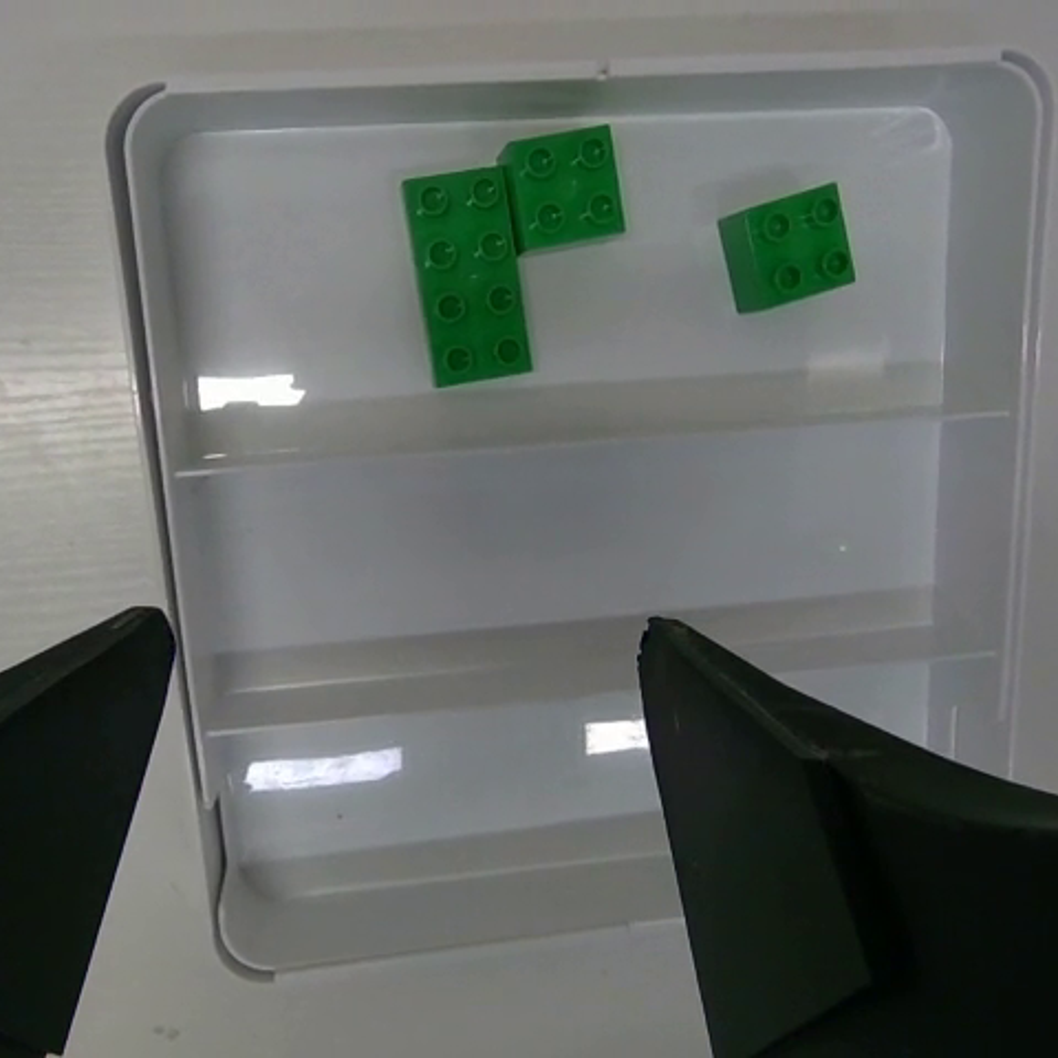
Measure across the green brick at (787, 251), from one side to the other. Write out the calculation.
Physical span ≈ 3.1 cm
Edges: (774, 201), (801, 299)
Span in the image = √((801 − 774)² + (299 − 201)²) = 102 px
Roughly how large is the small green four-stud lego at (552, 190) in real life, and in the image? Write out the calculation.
Physical span ≈ 3.3 cm
Edges: (512, 198), (619, 179)
Span in the image = √((619 − 512)² + (198 − 179)²) = 109 px
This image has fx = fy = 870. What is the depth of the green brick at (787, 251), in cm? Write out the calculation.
Depth = focal length × physical span / span in the image = 870 × 3.1 / 102 = 26.4 cm
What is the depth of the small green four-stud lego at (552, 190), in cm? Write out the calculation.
Depth = focal length × physical span / span in the image = 870 × 3.3 / 109 = 26.3 cm
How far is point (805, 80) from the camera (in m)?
0.254
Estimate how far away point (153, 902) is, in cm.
30.9
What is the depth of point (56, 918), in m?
0.107
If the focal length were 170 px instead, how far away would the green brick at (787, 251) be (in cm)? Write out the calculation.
Depth = focal length × physical span / span in the image = 170 × 3.1 / 102 = 5.2 cm
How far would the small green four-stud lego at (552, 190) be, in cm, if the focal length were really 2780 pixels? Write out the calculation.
Depth = focal length × physical span / span in the image = 2780 × 3.3 / 109 = 84.2 cm
